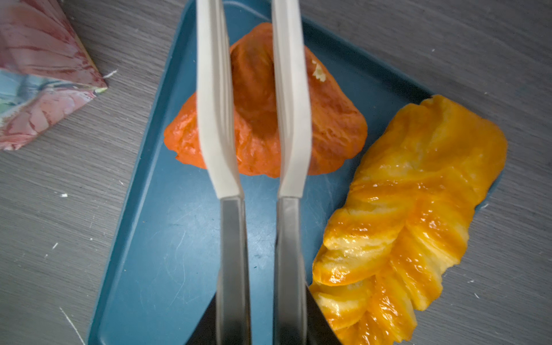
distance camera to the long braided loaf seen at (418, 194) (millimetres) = 133
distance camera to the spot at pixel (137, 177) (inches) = 7
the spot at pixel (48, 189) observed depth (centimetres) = 19
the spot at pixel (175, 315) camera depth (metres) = 0.21
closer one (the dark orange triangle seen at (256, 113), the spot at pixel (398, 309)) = dark orange triangle seen at (256, 113)
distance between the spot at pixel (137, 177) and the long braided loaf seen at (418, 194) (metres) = 0.22
